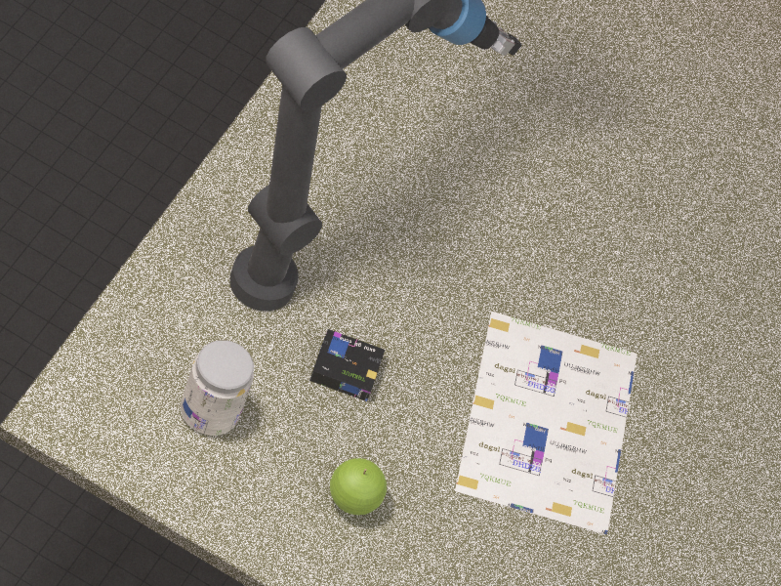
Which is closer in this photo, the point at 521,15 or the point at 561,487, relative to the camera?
the point at 561,487

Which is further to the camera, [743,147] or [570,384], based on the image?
[743,147]

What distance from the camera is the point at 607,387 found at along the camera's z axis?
13.123ft

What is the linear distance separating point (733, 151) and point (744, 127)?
0.05 meters

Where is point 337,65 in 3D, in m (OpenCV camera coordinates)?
(-0.063, -0.271, 3.499)

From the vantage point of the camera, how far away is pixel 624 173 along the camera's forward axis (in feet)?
13.82

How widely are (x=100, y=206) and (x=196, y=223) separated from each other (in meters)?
1.04

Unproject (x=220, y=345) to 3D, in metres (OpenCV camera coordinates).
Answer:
(-0.218, 0.067, 3.751)

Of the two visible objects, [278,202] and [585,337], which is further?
[585,337]

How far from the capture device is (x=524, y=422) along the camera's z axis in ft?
12.92

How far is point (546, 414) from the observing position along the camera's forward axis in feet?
12.97

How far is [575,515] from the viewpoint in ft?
12.71

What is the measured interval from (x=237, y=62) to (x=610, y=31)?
107.7cm

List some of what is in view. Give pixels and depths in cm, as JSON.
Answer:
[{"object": "box", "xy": [347, 364], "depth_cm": 389.3}]

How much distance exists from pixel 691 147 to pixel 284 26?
1.26 meters

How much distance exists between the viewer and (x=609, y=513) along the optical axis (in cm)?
388.9

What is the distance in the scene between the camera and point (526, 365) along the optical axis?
398.9cm

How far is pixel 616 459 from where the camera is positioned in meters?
3.94
